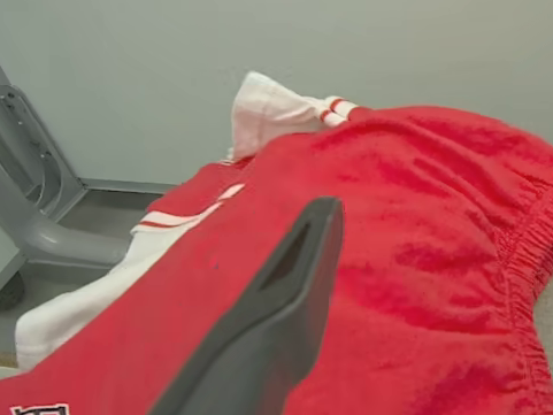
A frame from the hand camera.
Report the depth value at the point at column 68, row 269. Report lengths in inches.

I'd say 32.9 inches.

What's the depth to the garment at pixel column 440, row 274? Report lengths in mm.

The camera is 195 millimeters from the garment at pixel column 440, row 274.

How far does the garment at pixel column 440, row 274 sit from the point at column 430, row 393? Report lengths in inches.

That's roughly 1.9 inches.

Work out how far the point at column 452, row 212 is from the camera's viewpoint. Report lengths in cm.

Approximately 21.0 centimeters.

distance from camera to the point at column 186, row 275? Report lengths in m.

Approximately 0.237 meters.

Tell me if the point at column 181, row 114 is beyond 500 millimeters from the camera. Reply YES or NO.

YES

